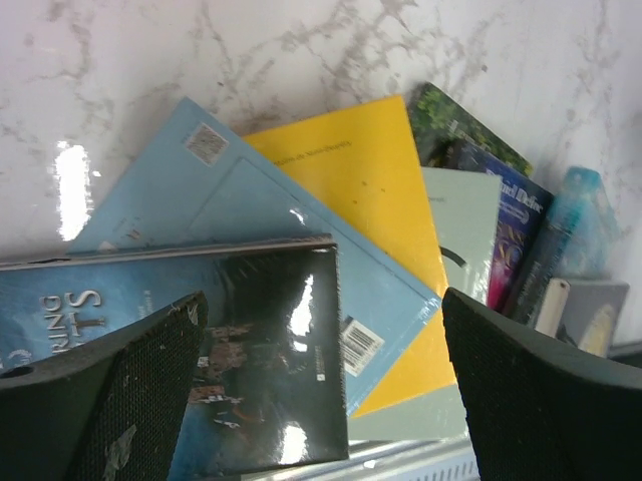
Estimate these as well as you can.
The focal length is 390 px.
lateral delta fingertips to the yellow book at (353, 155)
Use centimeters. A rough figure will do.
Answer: 2cm right
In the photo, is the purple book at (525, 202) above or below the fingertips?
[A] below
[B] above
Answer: [B] above
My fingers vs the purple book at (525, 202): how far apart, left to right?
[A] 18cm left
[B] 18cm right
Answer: [B] 18cm right
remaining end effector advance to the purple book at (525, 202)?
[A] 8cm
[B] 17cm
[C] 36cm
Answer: [B] 17cm
